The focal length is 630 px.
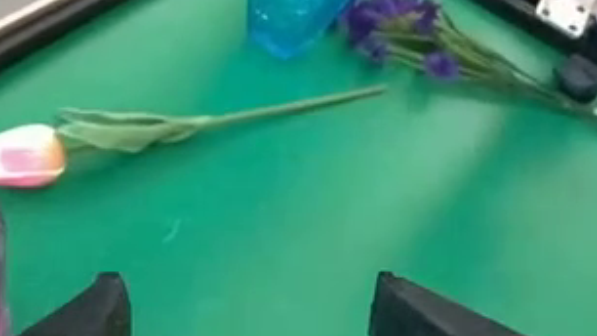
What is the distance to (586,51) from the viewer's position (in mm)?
691

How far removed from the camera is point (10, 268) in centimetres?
31.2

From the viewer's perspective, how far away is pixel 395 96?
541mm

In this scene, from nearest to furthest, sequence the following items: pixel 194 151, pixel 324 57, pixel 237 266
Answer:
pixel 237 266 → pixel 194 151 → pixel 324 57

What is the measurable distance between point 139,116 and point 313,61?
0.599 feet

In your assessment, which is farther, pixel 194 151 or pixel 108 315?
pixel 194 151

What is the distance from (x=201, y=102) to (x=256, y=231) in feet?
0.374

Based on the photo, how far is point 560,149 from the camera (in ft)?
1.891

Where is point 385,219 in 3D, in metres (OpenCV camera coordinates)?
(0.057, 0.035, 0.443)

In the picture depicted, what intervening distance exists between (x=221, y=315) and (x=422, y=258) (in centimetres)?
15.2

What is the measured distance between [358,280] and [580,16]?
0.461m

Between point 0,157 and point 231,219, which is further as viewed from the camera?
point 231,219

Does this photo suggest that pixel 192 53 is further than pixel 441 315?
Yes

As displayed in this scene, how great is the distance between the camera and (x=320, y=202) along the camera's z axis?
43.1 cm

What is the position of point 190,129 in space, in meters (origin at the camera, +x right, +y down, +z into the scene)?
(-0.073, -0.025, 0.416)

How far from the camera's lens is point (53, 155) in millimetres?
342

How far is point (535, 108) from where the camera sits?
1.986 ft

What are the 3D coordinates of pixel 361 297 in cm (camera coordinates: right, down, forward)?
(3.7, 7.9, 39.0)

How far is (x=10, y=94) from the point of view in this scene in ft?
1.282

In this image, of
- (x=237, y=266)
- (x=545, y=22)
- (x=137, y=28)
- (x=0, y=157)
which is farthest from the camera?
(x=545, y=22)

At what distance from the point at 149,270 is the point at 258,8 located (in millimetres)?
241

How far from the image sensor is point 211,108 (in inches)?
17.80

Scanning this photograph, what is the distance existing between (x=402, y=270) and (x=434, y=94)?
0.198 meters
